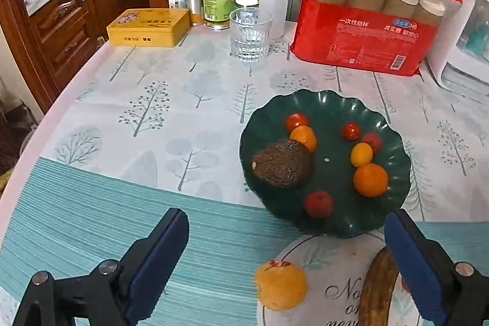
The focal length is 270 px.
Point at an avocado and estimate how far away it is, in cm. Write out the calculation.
Position in the image: (282, 163)
Edge pixels: (258, 151), (309, 177)
Span in the image = sqrt((309 - 258)^2 + (177 - 151)^2) = 57 px
True span ≈ 6.7 cm
Depth = focal length * true span / span in the image = 270 * 6.7 / 57 = 31.7 cm
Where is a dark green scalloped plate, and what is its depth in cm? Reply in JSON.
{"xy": [390, 158], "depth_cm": 37.8}
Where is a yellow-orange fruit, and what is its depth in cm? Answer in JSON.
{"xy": [280, 285], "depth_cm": 22.5}
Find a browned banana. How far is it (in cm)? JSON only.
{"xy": [377, 301], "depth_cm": 23.4}
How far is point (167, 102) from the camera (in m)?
0.416
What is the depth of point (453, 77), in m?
0.523
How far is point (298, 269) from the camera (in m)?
0.241
